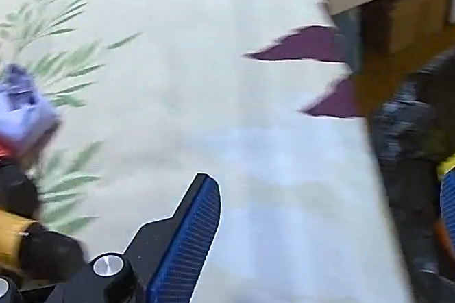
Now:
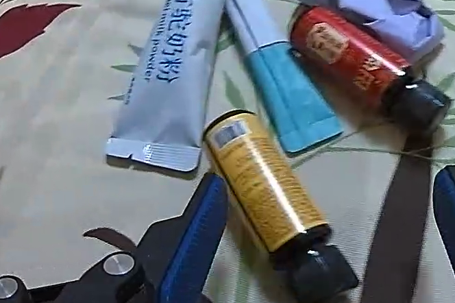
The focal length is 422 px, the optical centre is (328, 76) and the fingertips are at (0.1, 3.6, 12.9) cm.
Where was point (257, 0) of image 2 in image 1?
out of view
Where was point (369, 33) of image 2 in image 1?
out of view
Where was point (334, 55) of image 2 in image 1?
out of view
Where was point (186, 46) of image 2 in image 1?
out of view
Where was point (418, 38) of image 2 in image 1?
[22, 128]
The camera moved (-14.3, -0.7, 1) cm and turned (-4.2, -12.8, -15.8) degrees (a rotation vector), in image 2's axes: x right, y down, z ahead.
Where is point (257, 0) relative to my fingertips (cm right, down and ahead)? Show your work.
Same point in image 1: out of view, so can't triangulate
Estimated depth ≈ 19.7 cm
Right of the camera = (x - centre x) × depth / focal length = (257 - 328) × 19.7 / 422 = -3.3 cm
Down from the camera = (y - centre y) × depth / focal length = (0 - 76) × 19.7 / 422 = -3.5 cm
From the fingertips = (right, down, depth) - fingertips = (-3.3, -3.5, 19.7) - (0.1, 3.6, 12.9) = (-3.4, -7.1, 6.8) cm
Would the fingertips close on that exact spot? no
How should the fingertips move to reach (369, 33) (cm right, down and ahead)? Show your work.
Same point in image 1: out of view, so can't triangulate
Estimated depth ≈ 17.8 cm
Right of the camera = (x - centre x) × depth / focal length = (369 - 328) × 17.8 / 422 = 1.7 cm
Down from the camera = (y - centre y) × depth / focal length = (33 - 76) × 17.8 / 422 = -1.8 cm
From the fingertips = (right, down, depth) - fingertips = (1.7, -1.8, 17.8) - (0.1, 3.6, 12.9) = (1.6, -5.4, 4.9) cm
Would the fingertips close on that exact spot? no
